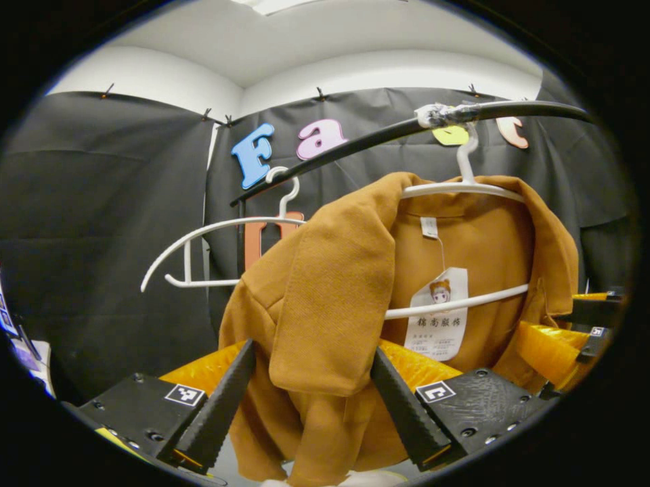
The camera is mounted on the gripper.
am i right that point (174, 270) is further from camera than point (445, 283)
Answer yes or no.
Yes

distance from camera to the mustard-brown jacket @ (344, 283)? (Unit: cm)
10.4

At which pixel can you see a paper tag, and how far away, in cm?
(438, 320), 13.5cm

the depth at point (374, 268)? (Unit: cm)
10.7

